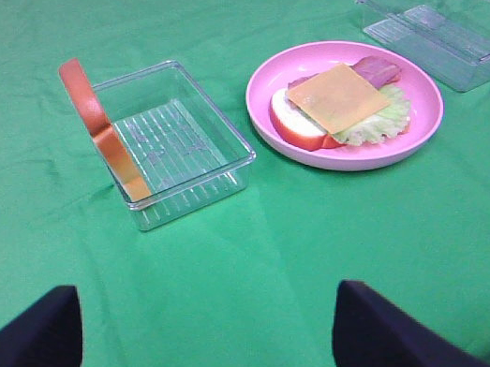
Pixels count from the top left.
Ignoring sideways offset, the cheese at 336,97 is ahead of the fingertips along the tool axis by 410 mm.
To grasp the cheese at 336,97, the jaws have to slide right.
